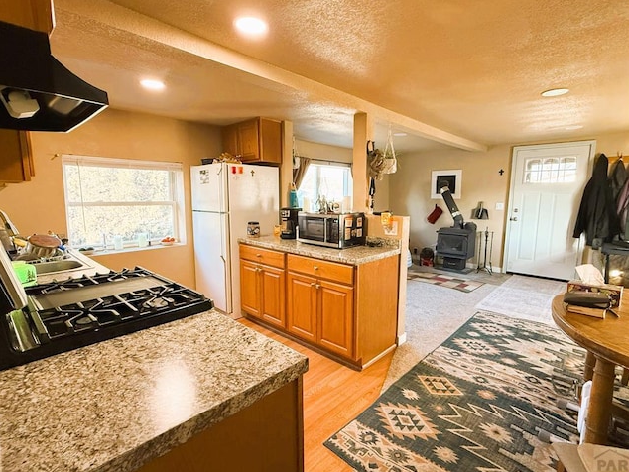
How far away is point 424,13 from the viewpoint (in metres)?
1.51

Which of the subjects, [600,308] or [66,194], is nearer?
[600,308]

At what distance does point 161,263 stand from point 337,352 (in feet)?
7.35

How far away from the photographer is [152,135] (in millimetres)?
3340

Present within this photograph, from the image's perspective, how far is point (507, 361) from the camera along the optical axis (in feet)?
8.50

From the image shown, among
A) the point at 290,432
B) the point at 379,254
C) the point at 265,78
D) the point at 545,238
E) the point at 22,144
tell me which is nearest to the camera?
the point at 290,432

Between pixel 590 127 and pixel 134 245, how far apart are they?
226 inches

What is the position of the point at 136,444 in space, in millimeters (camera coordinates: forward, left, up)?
(585, 329, -386)

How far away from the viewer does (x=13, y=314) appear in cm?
108

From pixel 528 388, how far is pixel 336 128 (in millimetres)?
3232

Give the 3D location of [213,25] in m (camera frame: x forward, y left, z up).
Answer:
(1.63, 0.52, 1.09)

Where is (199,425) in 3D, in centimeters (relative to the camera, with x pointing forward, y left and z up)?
(67, 24, -40)

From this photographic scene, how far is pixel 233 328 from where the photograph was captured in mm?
1096

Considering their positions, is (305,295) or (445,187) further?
(445,187)

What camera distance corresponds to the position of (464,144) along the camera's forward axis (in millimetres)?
4902

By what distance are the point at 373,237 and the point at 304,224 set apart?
2.19ft

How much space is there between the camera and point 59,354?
911 mm

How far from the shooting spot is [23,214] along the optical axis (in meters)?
2.72

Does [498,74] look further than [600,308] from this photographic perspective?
Yes

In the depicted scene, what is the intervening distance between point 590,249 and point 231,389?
590cm

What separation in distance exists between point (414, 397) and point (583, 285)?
1.22m

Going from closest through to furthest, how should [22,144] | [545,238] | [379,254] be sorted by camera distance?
[22,144] < [379,254] < [545,238]

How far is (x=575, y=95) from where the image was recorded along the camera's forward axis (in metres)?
2.78
